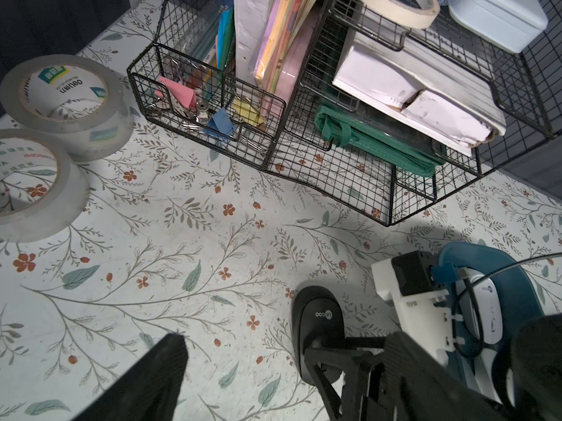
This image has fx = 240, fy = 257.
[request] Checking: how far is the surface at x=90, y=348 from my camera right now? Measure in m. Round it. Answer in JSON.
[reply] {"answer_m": 0.22}
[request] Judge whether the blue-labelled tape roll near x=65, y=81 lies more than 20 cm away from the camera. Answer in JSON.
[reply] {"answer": true}
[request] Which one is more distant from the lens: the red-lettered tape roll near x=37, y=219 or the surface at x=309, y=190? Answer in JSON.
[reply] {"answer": "surface at x=309, y=190"}
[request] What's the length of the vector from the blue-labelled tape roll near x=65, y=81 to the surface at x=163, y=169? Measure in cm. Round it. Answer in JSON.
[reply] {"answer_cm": 15}
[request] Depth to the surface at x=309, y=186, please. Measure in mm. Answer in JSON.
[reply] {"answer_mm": 352}
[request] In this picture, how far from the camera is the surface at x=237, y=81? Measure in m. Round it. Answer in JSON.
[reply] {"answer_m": 0.30}
